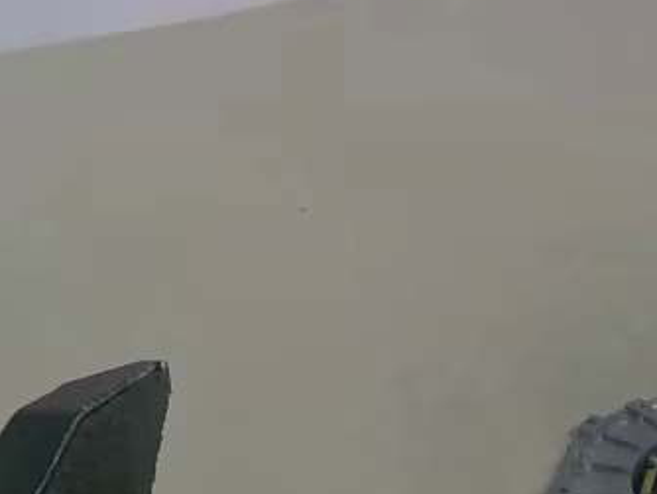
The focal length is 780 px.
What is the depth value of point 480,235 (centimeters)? 30
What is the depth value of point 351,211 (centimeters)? 32
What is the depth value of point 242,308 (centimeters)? 26
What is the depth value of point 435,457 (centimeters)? 20
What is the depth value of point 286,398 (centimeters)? 22
